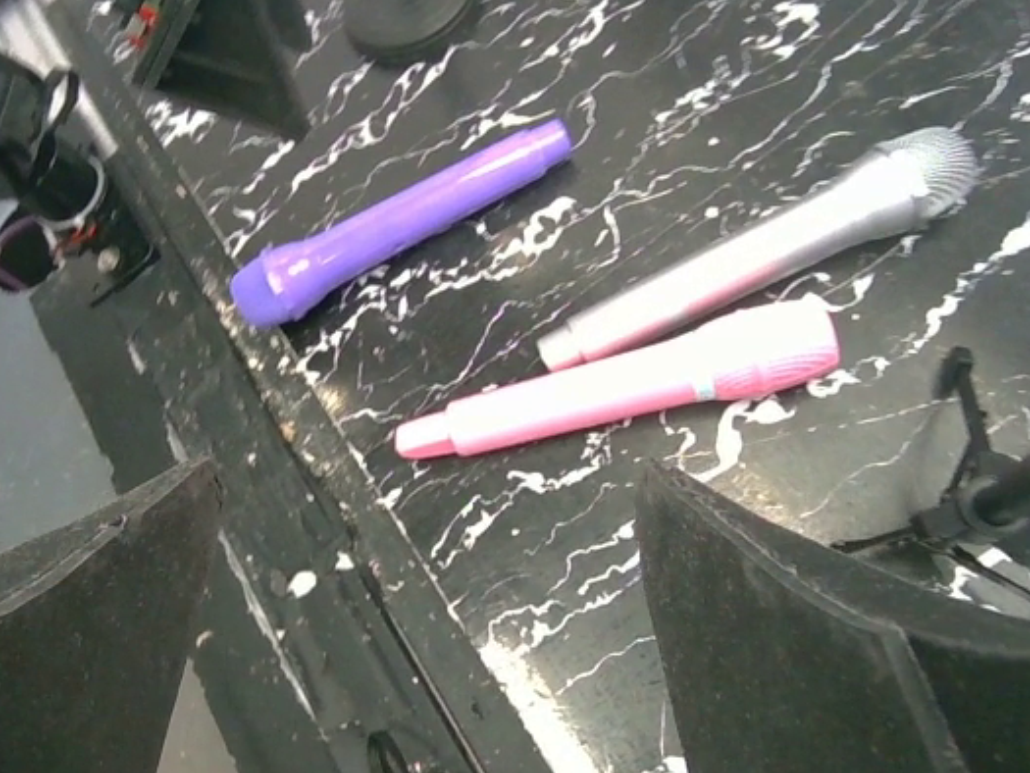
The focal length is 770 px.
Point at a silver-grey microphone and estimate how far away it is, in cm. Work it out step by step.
Location: (925, 171)
Opposite edges: (545, 363), (971, 150)
Size in the image = √((971 - 545)² + (363 - 150)²) = 476 px
True size ≈ 23.4 cm
Depth = focal length × true size / size in the image = 770 × 23.4 / 476 = 37.9 cm
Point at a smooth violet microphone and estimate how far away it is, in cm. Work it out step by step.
Location: (293, 275)
Opposite edges: (236, 305), (570, 149)
Size in the image = √((570 - 236)² + (305 - 149)²) = 369 px
True size ≈ 23.1 cm
Depth = focal length × true size / size in the image = 770 × 23.1 / 369 = 48.2 cm
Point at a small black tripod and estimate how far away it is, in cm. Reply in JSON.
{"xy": [993, 501], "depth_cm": 26.5}
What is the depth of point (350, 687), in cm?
42.9
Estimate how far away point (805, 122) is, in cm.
44.9
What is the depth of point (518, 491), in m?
0.433
